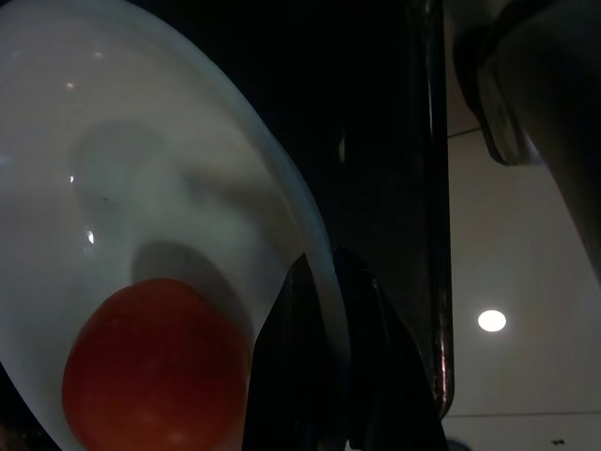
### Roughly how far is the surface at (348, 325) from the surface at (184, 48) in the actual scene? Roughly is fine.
Roughly 6 cm.

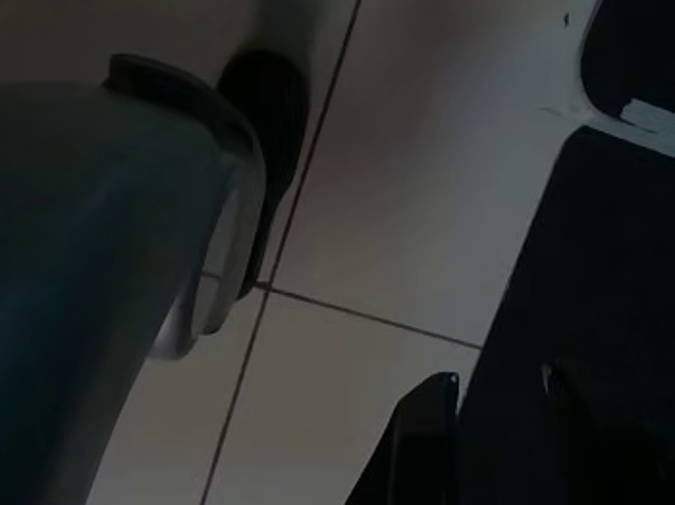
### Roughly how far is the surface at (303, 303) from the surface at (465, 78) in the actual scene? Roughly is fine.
Roughly 21 cm.

